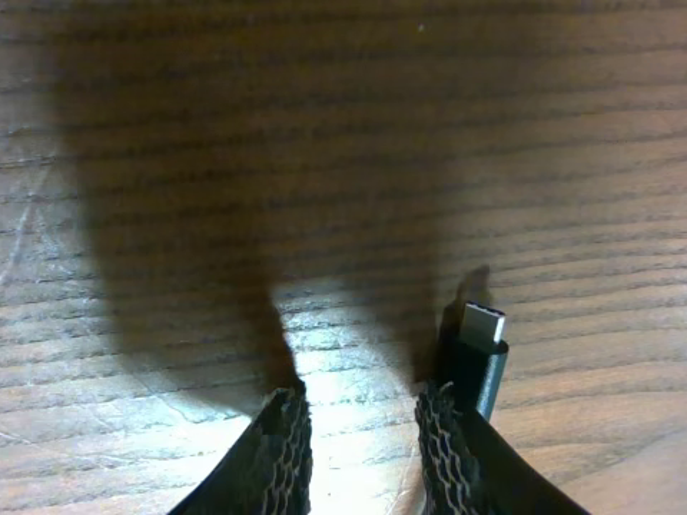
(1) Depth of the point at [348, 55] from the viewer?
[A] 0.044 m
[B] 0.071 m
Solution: B
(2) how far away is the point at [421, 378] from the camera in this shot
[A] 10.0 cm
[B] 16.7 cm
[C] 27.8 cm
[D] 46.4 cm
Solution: A
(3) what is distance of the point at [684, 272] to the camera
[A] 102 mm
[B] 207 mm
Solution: A
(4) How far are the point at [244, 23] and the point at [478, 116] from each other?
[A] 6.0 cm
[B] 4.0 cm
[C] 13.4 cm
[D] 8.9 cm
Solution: B
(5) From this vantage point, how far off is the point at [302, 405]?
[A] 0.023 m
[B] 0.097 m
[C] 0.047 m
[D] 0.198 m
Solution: B
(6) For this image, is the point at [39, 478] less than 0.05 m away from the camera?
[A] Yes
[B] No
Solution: B
